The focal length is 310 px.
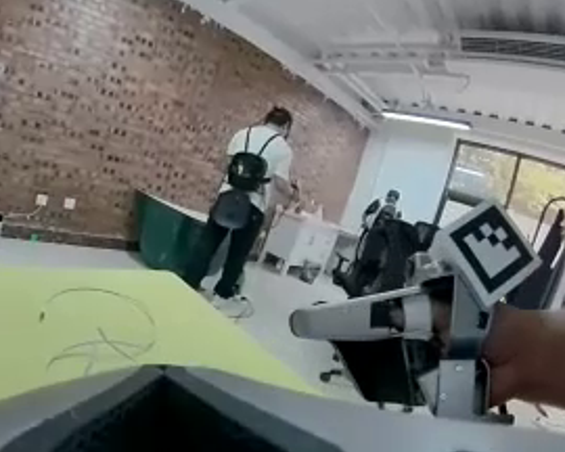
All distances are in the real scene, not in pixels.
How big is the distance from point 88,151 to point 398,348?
8.795 ft

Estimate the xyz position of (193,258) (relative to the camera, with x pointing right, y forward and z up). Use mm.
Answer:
(-685, 2445, -262)

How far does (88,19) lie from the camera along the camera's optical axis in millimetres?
1879

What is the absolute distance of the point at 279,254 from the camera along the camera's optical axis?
3.988 meters

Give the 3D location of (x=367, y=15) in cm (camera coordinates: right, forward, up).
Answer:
(92.2, 282.6, 193.2)

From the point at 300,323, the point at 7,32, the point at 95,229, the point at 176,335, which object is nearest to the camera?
the point at 300,323

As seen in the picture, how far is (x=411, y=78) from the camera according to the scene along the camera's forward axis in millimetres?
3911

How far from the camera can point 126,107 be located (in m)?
2.368

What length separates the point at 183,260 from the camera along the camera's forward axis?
2519 millimetres

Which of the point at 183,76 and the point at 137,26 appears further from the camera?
the point at 183,76

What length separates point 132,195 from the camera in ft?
8.806

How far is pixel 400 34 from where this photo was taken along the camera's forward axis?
2995 mm

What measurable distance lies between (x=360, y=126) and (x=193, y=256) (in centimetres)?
378.0

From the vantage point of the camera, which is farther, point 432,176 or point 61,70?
point 432,176

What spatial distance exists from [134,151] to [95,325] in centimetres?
248.6

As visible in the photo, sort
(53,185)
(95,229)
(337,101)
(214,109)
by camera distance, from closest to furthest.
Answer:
(53,185)
(95,229)
(214,109)
(337,101)

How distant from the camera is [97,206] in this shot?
2444 mm

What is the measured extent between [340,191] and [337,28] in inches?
92.34

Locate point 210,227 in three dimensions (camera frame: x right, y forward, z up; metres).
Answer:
(-0.544, 2.418, -0.009)

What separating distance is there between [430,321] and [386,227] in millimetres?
2548

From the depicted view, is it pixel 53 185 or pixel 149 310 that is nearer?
pixel 149 310

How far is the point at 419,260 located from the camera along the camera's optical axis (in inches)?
11.24

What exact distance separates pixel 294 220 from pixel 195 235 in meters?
1.652
